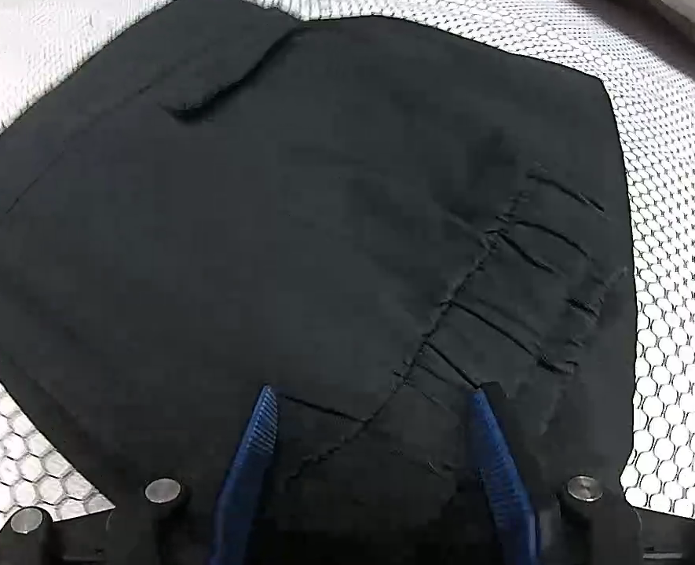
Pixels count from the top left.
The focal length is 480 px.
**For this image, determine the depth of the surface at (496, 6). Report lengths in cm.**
36 centimetres

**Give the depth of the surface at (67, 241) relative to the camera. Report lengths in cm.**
17 centimetres

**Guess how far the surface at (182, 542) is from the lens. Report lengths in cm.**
7 centimetres

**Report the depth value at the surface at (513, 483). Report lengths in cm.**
7 centimetres

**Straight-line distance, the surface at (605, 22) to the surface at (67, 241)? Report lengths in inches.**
19 inches

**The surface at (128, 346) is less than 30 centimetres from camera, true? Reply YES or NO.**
YES

